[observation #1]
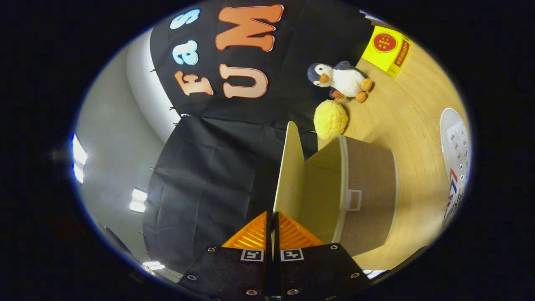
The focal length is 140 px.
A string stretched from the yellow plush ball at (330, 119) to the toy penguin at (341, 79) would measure 16.8 centimetres.
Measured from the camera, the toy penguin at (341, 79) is 33.0 centimetres away.
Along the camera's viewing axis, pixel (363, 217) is 15.6 centimetres out.
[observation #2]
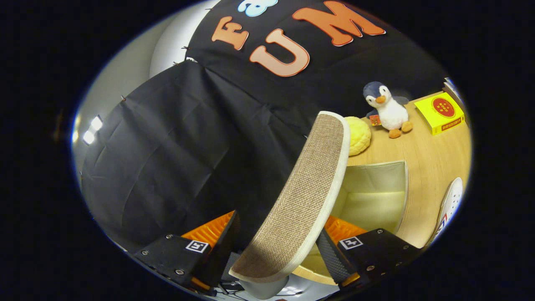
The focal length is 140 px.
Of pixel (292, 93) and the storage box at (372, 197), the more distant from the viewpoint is pixel (292, 93).
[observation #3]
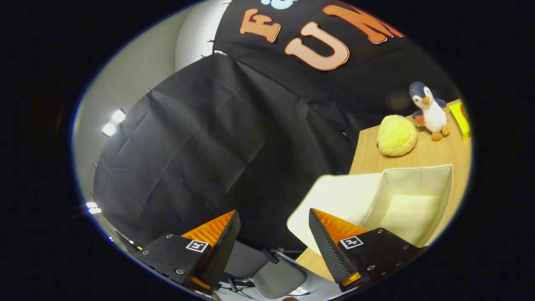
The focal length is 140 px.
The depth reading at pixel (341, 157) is 90.2 centimetres.
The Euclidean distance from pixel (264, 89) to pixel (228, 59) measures 42.9 centimetres.
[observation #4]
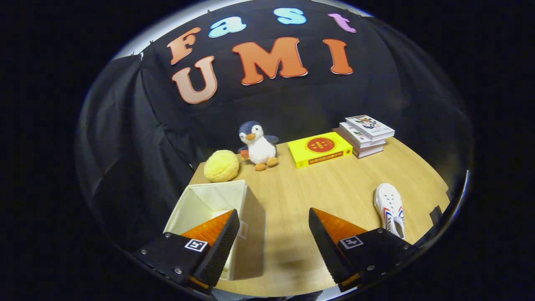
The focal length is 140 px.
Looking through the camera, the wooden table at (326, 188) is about 41.2 centimetres away.
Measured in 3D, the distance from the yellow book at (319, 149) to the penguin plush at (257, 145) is 25.8 centimetres.
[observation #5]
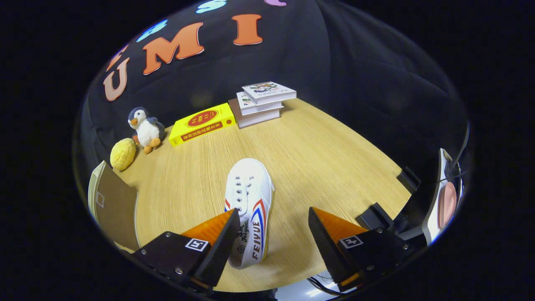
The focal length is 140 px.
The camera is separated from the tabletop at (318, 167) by 28.5 centimetres.
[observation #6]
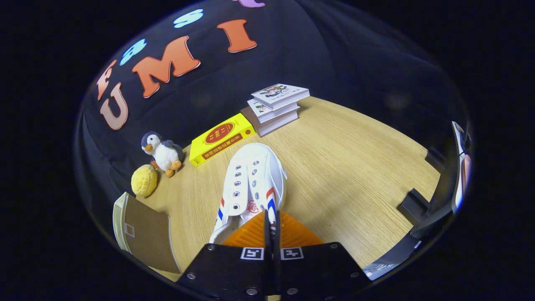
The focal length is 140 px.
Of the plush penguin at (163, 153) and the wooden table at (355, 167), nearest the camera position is the wooden table.
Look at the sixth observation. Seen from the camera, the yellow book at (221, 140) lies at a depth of 43.6 centimetres.
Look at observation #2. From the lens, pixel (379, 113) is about 33.7 centimetres away.
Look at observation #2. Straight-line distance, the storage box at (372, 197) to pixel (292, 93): 74.8 centimetres.
